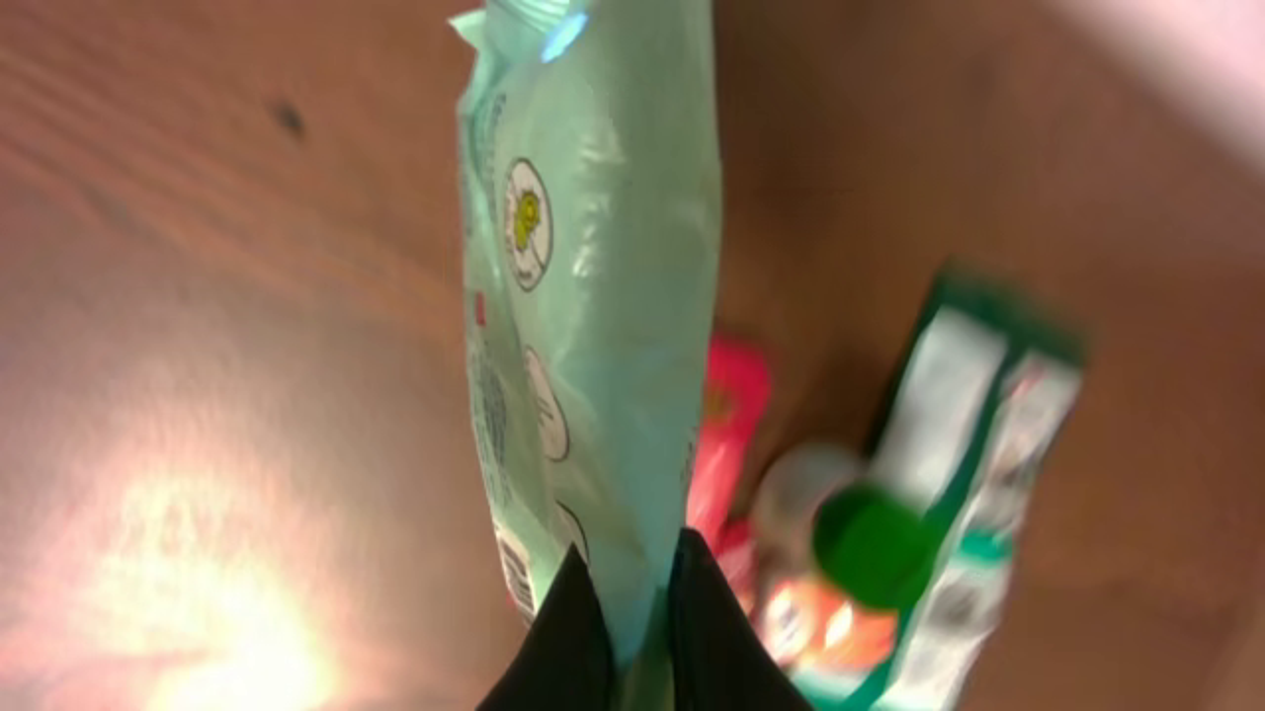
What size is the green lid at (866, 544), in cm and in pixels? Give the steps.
Real size ≈ 6.4 cm
Edge pixels: (818, 511), (926, 584)
Size in pixels = √((926 - 818)² + (584 - 511)²) = 130 px
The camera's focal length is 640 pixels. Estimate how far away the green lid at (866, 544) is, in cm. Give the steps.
Distance = focal length · real size / size in pixels = 640 · 6.4 / 130 = 31.5 cm
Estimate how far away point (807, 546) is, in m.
0.338
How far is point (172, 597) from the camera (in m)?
0.304
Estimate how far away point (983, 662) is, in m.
0.454
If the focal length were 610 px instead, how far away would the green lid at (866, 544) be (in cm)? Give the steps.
Distance = focal length · real size / size in pixels = 610 · 6.4 / 130 = 30.0 cm
